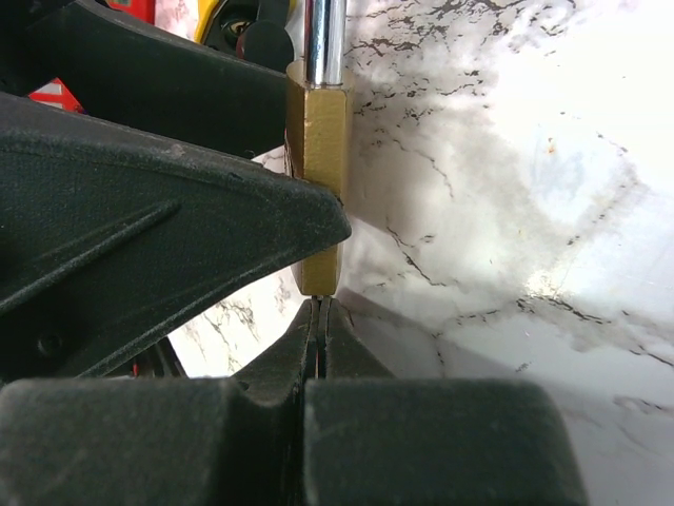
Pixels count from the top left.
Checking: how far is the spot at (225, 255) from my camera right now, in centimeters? Roughly 9.0cm from the viewpoint.
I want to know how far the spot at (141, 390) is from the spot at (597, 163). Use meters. Looks like 0.089m.
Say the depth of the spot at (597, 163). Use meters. It's 0.082m away.
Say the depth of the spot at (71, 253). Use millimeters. Looks like 82mm.
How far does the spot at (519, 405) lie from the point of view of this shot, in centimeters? The spot at (519, 405) sits about 3.3cm away.
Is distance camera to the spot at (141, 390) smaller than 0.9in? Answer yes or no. no
